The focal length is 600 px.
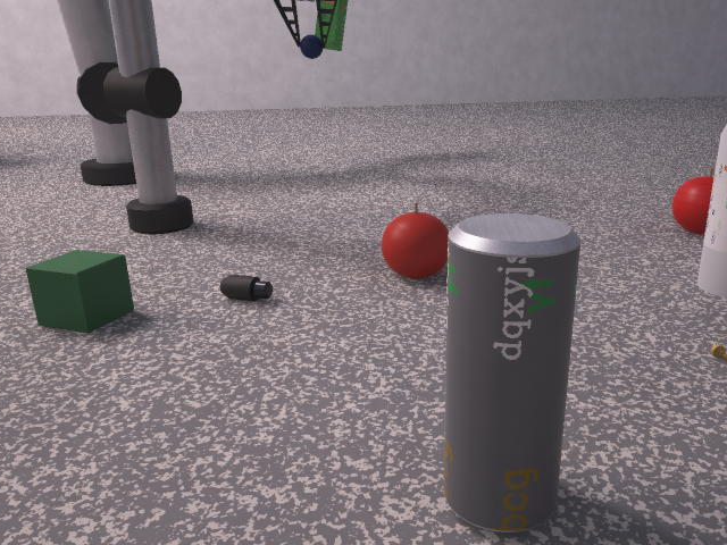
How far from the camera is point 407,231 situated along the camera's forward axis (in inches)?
21.68

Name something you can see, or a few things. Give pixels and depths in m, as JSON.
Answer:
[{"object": "ball", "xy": [311, 47], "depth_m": 1.045}, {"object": "can", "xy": [507, 367], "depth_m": 0.232}, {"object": "block", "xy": [81, 290], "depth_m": 0.474}]

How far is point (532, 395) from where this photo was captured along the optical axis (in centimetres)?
23.6

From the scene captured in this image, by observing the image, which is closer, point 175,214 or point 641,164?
point 175,214

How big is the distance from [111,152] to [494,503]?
3.329 ft

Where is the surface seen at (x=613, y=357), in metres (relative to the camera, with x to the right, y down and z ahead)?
(0.177, 0.060, 0.414)

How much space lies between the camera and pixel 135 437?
34.7 centimetres

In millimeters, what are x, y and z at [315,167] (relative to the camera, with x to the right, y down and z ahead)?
(-96, -213, 1234)

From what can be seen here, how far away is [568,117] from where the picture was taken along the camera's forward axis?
7.494ft

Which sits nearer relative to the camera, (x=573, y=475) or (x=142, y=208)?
(x=573, y=475)

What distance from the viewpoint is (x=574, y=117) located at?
89.82 inches

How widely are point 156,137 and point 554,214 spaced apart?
523 mm

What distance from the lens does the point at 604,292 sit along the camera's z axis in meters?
0.532

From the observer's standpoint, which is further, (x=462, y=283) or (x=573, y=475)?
(x=573, y=475)

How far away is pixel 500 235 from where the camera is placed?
0.746ft

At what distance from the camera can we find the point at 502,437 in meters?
0.242

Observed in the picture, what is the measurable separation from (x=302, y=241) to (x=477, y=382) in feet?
1.637

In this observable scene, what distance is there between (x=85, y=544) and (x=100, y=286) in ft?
0.849
